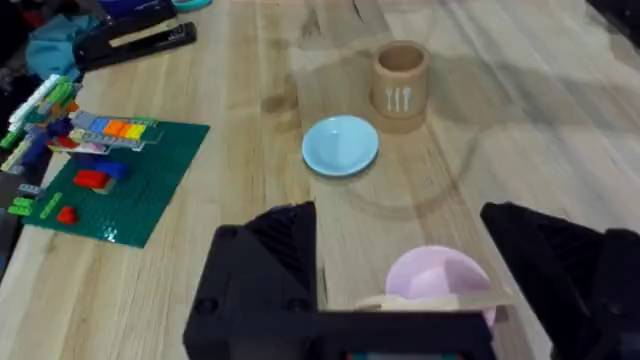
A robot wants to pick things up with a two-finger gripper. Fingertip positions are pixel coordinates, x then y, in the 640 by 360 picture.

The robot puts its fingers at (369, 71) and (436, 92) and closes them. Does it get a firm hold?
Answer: Yes

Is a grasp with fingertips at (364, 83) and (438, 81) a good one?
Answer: Yes

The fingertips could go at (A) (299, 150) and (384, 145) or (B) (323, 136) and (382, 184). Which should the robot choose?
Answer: A

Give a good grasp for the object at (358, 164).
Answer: [[298, 155], [383, 141]]

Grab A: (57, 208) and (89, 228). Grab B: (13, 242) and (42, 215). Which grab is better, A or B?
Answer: A

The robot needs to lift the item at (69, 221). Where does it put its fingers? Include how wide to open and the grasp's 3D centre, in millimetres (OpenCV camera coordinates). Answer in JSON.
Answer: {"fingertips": [[57, 233], [88, 203]], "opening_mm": 41, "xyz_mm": [-259, 37, 385]}

